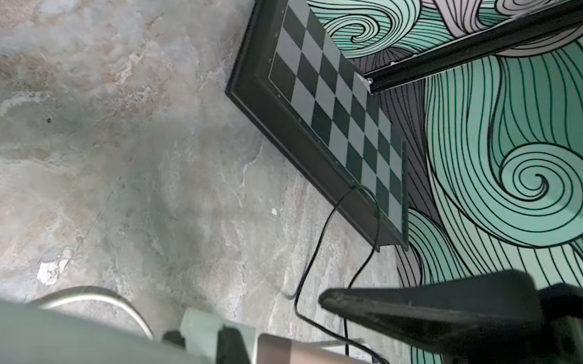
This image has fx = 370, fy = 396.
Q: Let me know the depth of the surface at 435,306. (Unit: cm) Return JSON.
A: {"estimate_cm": 19.4}
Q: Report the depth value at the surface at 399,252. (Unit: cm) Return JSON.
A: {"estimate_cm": 74.0}
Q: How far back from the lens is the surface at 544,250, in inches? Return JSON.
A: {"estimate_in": 25.3}
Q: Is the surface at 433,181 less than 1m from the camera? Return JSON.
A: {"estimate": true}
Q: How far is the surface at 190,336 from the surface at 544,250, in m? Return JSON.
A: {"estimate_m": 0.598}
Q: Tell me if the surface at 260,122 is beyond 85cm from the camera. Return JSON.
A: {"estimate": false}
